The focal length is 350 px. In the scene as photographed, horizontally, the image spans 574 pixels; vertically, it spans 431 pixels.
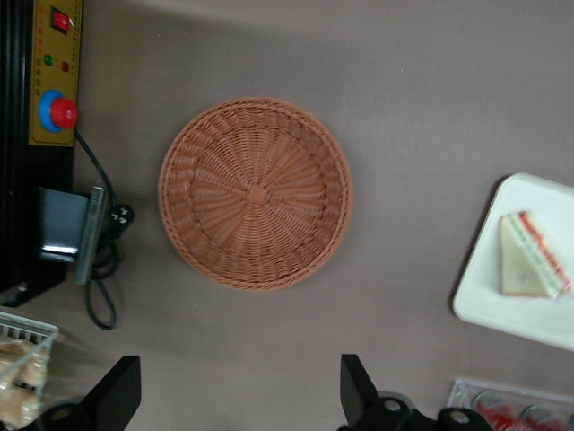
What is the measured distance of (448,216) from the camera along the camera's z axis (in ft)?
1.923

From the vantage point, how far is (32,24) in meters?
0.420

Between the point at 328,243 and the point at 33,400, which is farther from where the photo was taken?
the point at 33,400

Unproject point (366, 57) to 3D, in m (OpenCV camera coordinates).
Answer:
(0.120, -0.254, 0.541)

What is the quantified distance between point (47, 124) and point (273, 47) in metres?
0.340

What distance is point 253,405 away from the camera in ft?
2.128

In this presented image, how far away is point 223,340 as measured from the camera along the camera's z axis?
62.5cm

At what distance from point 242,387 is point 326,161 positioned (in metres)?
0.439

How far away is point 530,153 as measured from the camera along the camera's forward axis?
0.568m

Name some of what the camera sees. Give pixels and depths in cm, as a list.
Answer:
- flat cream-beige plastic tray [502, 310]: 61.3 cm
- round reddish-brown woven wicker basket [255, 192]: 55.6 cm

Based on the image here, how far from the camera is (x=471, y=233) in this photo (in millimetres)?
591

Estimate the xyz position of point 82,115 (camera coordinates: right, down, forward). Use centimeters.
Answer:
(-33.0, -16.7, 55.3)

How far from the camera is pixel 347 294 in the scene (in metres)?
0.610

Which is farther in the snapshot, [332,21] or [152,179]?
[152,179]

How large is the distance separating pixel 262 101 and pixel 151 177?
0.741ft

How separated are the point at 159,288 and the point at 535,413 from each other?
73.3 centimetres

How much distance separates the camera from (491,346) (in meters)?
0.629

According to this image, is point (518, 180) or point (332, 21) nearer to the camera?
point (332, 21)
